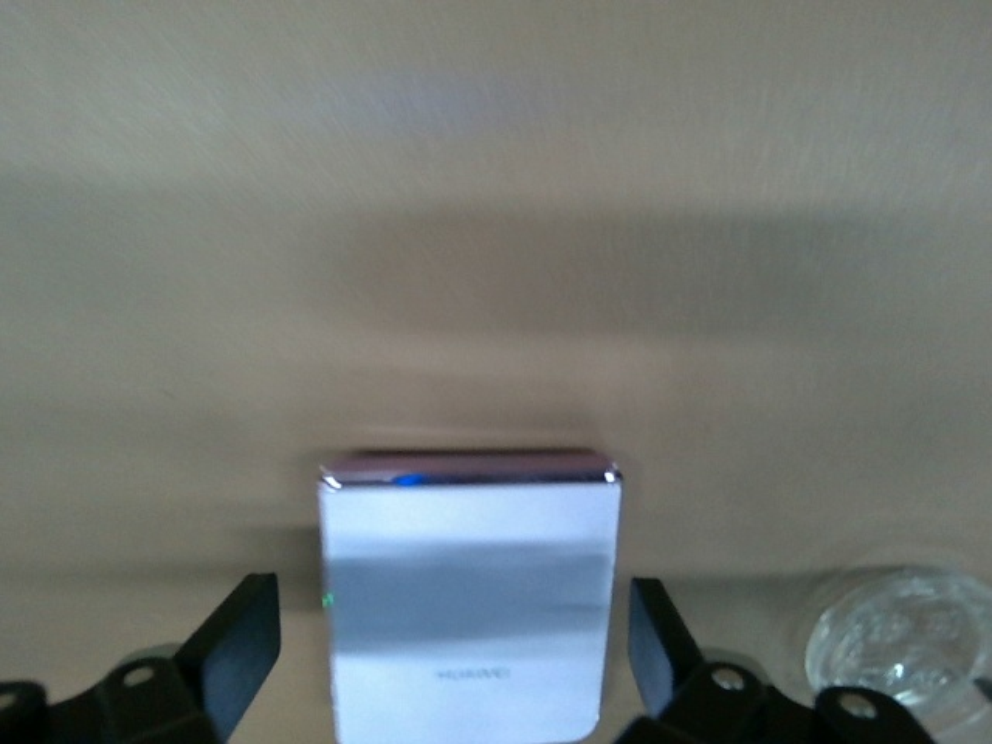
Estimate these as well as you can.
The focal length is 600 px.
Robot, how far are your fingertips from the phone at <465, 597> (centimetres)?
0.6 centimetres
